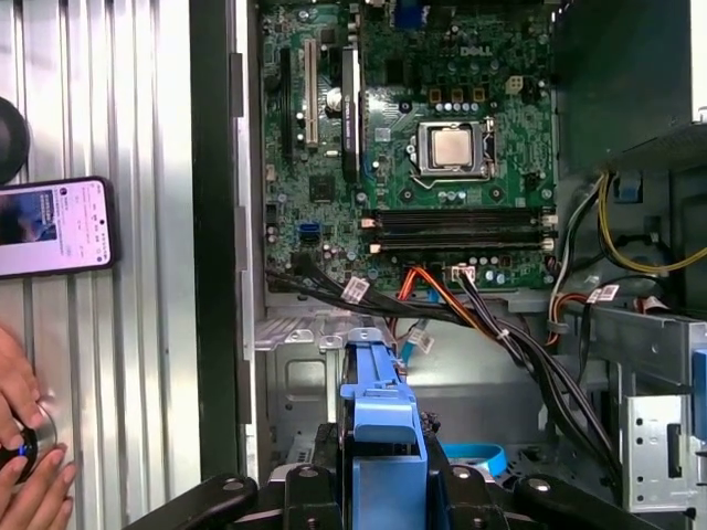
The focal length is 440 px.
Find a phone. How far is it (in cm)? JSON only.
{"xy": [54, 228], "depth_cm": 37.1}
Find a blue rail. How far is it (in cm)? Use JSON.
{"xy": [382, 430], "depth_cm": 12.0}
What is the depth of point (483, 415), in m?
0.389
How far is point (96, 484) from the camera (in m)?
0.386
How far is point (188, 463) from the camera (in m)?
0.385
